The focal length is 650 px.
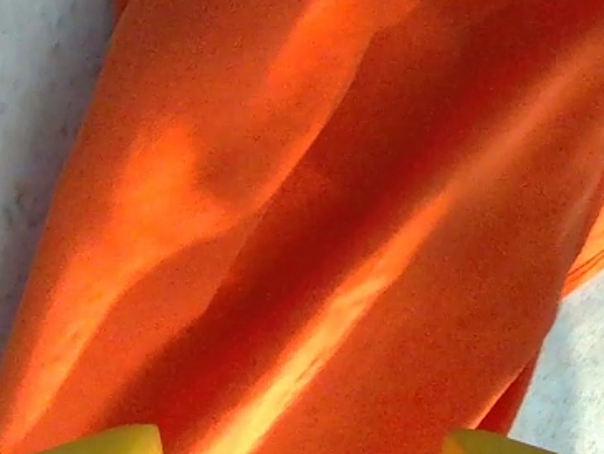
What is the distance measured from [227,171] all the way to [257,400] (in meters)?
0.073

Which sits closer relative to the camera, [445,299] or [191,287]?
[191,287]

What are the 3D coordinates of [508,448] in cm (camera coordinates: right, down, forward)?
(2.6, 2.8, 8.3)

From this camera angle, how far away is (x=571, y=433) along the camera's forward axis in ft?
1.341

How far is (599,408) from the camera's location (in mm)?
434

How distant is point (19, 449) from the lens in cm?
16.0

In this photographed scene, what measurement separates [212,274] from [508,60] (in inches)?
5.58

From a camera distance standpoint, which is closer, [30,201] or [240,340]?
[30,201]

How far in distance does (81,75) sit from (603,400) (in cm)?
40.4

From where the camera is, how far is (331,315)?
0.702 ft

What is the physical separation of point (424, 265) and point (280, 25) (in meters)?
0.105

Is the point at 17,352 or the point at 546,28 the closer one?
the point at 17,352

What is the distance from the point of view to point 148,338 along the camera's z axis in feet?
0.592

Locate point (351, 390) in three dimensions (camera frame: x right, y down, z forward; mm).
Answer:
(17, 58, 228)

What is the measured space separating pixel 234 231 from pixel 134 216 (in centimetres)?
3.5

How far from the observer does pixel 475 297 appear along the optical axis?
248mm

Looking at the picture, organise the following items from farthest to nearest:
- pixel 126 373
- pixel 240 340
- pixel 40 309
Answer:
pixel 240 340, pixel 126 373, pixel 40 309

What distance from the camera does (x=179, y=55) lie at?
0.525ft

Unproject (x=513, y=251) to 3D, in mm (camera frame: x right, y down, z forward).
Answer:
(82, 9, 252)

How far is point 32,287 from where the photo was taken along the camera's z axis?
0.157 meters

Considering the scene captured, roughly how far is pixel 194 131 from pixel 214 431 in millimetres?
89

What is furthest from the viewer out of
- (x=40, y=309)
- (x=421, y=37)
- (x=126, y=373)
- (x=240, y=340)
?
(x=421, y=37)

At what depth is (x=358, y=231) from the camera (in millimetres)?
219
